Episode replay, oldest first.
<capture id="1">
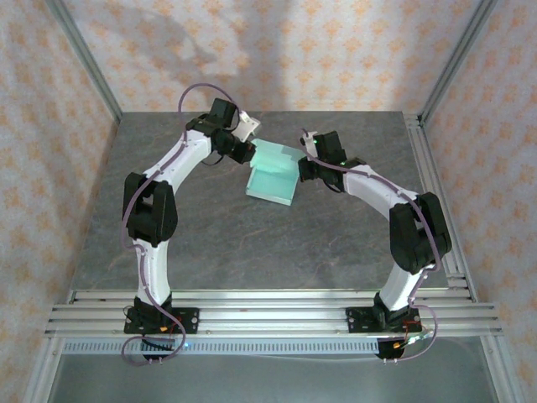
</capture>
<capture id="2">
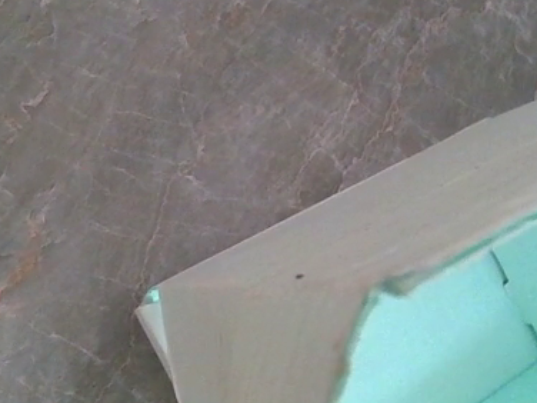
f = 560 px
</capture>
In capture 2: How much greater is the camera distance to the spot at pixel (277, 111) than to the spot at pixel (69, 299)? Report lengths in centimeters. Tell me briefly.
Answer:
Close to 3.3 cm.
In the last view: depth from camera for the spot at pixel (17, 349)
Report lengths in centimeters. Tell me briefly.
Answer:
Depth: 20.4 cm.
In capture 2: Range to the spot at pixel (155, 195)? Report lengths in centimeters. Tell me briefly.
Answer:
Estimated at 22.6 cm.
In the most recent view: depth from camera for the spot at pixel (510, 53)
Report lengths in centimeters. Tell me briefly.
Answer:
Close to 27.7 cm.
